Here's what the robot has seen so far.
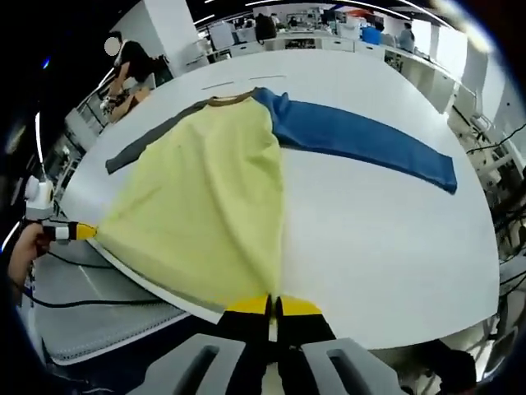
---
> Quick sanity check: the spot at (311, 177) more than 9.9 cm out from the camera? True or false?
True
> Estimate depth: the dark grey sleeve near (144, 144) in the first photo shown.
33.8 cm
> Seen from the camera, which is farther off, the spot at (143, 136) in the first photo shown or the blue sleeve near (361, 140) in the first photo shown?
The spot at (143, 136) in the first photo shown
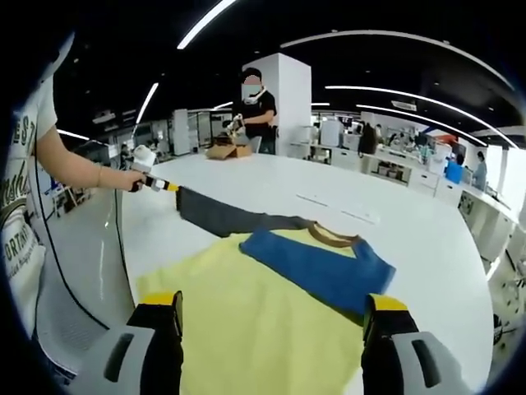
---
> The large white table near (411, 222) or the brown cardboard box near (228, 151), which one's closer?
The large white table
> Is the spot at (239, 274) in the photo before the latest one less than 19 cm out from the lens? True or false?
True
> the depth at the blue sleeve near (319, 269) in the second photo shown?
28.9 cm
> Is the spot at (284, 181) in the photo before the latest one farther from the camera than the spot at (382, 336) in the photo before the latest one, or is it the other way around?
The spot at (284, 181) in the photo before the latest one
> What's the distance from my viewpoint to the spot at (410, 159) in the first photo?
18.2 cm
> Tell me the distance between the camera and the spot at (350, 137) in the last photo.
204.1 cm
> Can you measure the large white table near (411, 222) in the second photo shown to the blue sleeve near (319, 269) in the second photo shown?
40.3 cm
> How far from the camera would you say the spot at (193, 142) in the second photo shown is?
498.6 cm
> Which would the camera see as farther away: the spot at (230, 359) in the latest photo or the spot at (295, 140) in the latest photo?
The spot at (295, 140) in the latest photo
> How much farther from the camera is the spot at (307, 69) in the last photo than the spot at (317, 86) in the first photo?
235.0 cm
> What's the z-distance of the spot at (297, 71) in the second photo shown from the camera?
254.8 cm
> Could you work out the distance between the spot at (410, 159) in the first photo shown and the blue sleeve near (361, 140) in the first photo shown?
8.0 cm
